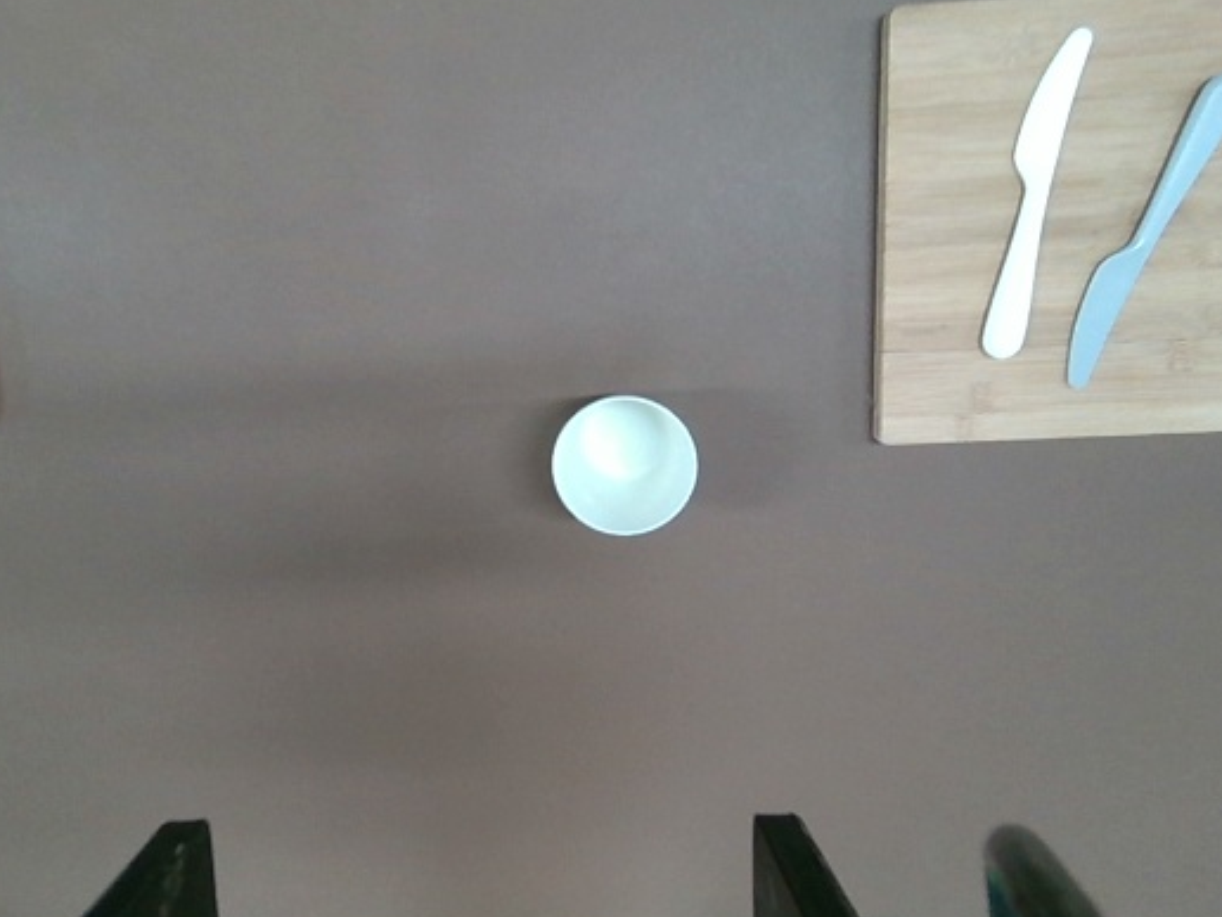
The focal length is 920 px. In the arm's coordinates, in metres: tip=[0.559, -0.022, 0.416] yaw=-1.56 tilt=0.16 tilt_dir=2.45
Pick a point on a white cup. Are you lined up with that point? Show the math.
White cup: pixel (624, 456)
Going straight down, the gripper lands at: (583, 448)
Gap right in the image ~ 0.023 m
Gap up in the image ~ -0.008 m
Image right, in the arm's axes = (cos(yaw), sin(yaw)) = (cos(-1.56), sin(-1.56)) = (0.011, -1.000)
Image up, in the arm's axes = (-sin(yaw), cos(yaw)) = (1.000, 0.011)
Move = gap right * image right + gap up * image up = 0.023 * (0.011, -1.000) + (-0.008) * (1.000, 0.011) = (-0.008, -0.023) m
New position = tip + move = (0.559, -0.022) + (-0.008, -0.023) = (0.551, -0.045) m
Length of the move = sqrt((-0.008)**2 + (-0.023)**2) = 0.024 m
Lined up (within 0.02 m)? 0.024 >= 0.02, so no
